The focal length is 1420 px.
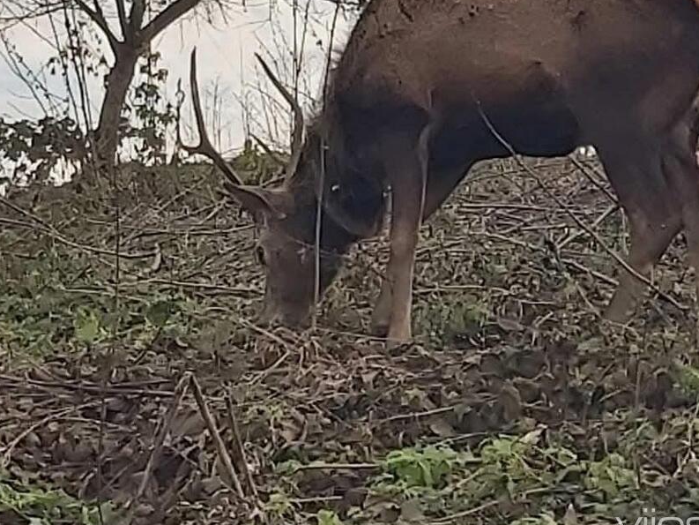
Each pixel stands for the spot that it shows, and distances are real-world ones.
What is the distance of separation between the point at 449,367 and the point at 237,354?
3.76 ft

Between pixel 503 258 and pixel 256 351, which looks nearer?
pixel 256 351

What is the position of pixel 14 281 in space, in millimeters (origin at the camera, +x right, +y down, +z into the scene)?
(-2214, 122, 9416)

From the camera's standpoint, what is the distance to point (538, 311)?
7.20 m

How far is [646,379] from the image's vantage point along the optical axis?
5511 millimetres

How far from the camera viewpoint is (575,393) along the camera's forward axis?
221 inches

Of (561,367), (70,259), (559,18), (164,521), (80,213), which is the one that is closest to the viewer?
(164,521)

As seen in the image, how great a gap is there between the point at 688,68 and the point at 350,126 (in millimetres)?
1962

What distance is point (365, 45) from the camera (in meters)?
8.00

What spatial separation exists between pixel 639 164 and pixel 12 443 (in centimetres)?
368

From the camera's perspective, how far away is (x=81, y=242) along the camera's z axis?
10268 millimetres

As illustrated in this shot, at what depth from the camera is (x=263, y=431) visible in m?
5.32

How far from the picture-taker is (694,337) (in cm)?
605

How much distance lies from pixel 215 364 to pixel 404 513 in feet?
7.12

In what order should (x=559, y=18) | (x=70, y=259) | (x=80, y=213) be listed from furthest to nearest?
(x=80, y=213)
(x=70, y=259)
(x=559, y=18)

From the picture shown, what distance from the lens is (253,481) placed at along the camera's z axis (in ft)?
14.9

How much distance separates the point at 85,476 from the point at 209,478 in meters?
0.64

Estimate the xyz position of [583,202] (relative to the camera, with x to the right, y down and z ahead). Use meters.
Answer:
(1.70, -0.43, 10.29)

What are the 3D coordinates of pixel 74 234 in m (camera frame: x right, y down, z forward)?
(-2.10, -0.22, 10.87)

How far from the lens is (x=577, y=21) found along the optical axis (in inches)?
292

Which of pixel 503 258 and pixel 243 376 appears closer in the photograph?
pixel 243 376

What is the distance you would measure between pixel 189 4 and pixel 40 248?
8.06m

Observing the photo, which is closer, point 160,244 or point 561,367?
point 561,367
